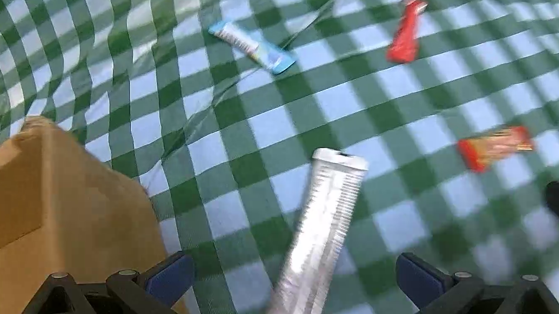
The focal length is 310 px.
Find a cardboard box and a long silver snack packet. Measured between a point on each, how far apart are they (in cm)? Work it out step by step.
Cardboard box: at (55, 213), depth ≈ 11.3 cm
Long silver snack packet: at (320, 239), depth ≈ 21.1 cm
Gap across the image ≈ 13.1 cm
Depth gap = 21.1 − 11.3 = 9.8 cm
Straight-line distance = √(gap across the image² + depth gap²) = √(13.1² + 9.8²) = 16.4 cm
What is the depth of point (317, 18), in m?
0.284
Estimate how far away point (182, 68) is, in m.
0.280
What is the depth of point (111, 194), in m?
0.178
